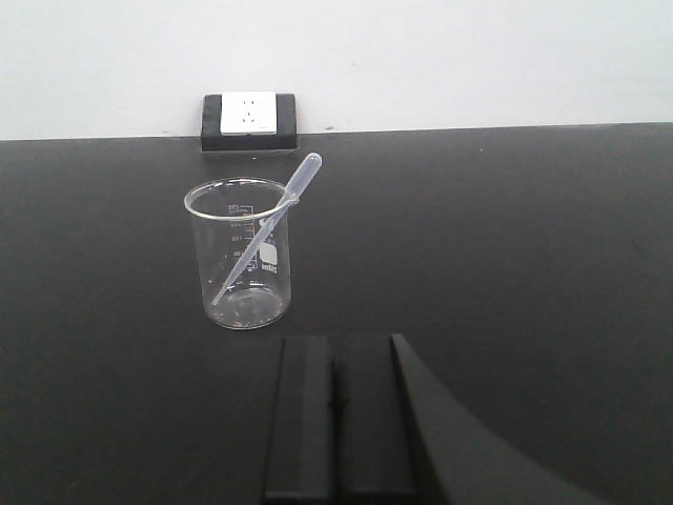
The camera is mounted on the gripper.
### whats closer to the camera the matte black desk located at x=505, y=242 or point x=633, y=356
Point x=633, y=356.

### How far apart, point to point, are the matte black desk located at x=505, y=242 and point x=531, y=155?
31 cm.

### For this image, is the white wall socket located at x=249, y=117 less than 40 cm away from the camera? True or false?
False.

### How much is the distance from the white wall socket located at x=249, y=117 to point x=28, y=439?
60 cm.

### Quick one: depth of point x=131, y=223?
58 cm.

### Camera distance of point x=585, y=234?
53 cm.

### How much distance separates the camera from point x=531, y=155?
77 cm.

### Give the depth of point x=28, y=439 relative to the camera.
31 cm.

